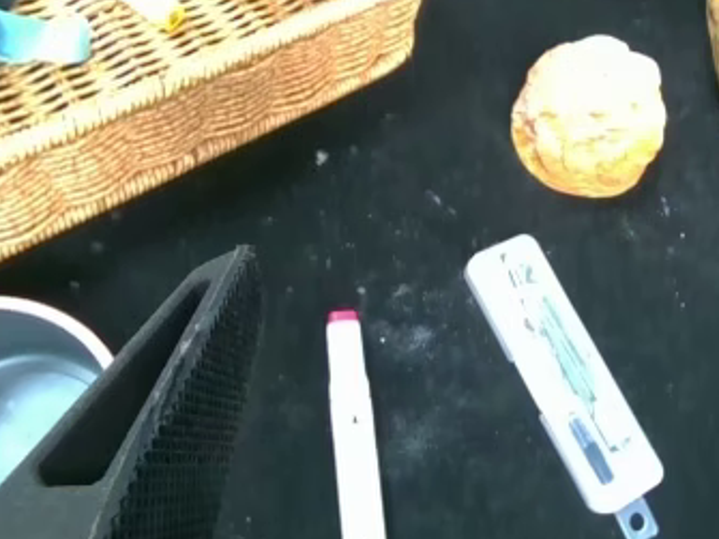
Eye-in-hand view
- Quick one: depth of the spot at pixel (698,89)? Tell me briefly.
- Depth: 374 millimeters.
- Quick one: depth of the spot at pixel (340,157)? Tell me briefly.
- Depth: 331 millimeters.
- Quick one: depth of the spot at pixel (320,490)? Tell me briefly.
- Depth: 279 millimeters.
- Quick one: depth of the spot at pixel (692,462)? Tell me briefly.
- Depth: 298 millimeters.
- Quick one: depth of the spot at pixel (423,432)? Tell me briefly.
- Depth: 291 millimeters.
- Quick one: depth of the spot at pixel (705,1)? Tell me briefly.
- Depth: 399 millimeters.
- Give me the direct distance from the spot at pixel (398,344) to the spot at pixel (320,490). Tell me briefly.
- Roughly 68 millimeters in a straight line.
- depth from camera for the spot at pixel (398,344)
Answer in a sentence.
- I'd estimate 303 millimeters.
